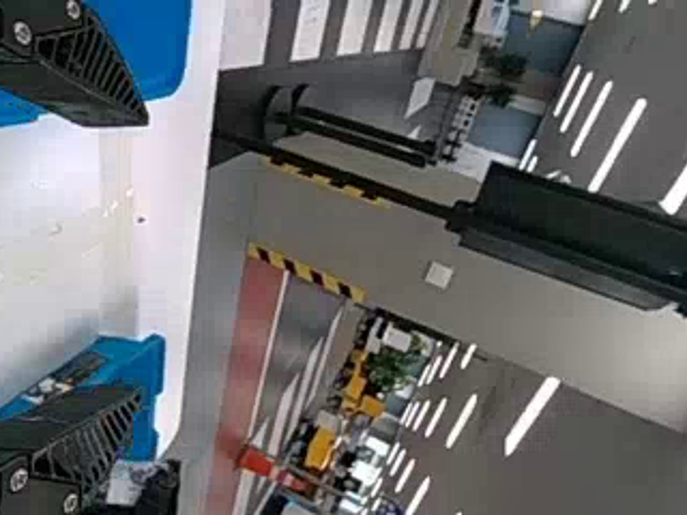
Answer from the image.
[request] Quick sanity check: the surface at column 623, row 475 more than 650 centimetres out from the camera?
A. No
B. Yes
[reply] A
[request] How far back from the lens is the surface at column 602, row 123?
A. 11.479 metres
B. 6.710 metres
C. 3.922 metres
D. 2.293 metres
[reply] B
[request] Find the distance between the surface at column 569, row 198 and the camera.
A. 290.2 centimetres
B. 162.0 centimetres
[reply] B
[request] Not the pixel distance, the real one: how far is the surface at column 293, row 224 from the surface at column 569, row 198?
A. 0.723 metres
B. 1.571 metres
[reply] B
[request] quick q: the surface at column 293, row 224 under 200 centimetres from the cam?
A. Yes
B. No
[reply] B
